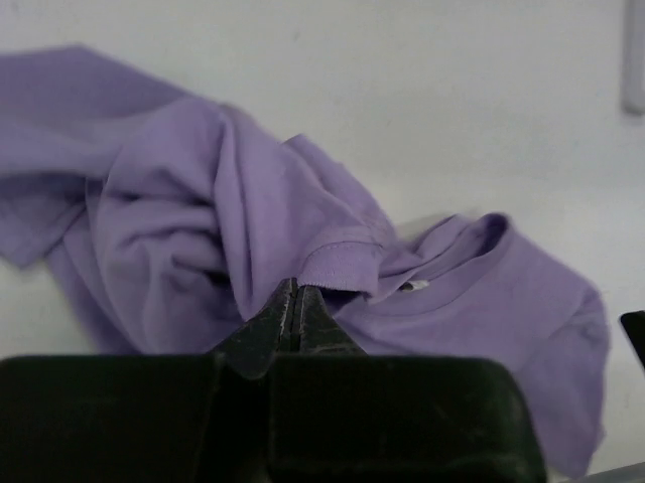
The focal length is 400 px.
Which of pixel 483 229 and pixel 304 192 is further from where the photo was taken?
pixel 483 229

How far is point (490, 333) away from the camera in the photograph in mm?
288

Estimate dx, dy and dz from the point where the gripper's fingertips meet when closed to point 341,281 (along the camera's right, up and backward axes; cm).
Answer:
(1.7, 0.1, -2.4)

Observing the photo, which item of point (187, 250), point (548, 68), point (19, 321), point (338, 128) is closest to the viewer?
point (187, 250)

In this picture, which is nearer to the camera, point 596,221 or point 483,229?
point 483,229

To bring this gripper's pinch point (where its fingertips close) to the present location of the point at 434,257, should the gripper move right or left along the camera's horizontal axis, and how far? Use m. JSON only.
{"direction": "right", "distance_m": 0.090}

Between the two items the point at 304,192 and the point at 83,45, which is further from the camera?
the point at 83,45

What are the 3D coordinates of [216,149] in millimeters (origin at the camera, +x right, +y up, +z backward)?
(-51, 50, -205)

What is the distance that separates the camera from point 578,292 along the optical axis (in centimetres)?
30.8

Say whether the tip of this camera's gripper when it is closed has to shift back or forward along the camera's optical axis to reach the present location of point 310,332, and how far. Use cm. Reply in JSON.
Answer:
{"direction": "back", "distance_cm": 5.6}

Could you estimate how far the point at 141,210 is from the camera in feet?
0.643

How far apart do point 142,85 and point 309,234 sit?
0.469 ft

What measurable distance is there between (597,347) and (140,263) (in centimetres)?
33.7

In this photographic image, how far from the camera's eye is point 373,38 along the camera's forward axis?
11.51 inches

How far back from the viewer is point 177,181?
0.200 m

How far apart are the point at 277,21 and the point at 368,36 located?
2.69 inches

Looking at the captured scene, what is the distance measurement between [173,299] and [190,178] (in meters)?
0.061

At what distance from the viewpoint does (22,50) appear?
0.748 feet

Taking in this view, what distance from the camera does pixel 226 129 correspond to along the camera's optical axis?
20.3 centimetres

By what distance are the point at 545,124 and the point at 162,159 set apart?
31.3 cm

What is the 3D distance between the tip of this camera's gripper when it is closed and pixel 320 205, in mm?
60

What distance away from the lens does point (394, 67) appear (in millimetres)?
297

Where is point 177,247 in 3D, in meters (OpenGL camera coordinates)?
(-0.067, -0.001, -0.194)

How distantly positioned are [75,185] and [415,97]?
0.239 m

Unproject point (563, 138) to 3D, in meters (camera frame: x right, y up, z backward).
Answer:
(0.217, 0.093, -0.341)

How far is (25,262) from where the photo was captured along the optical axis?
21.8 centimetres

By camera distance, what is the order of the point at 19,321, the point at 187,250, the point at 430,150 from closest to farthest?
1. the point at 187,250
2. the point at 19,321
3. the point at 430,150
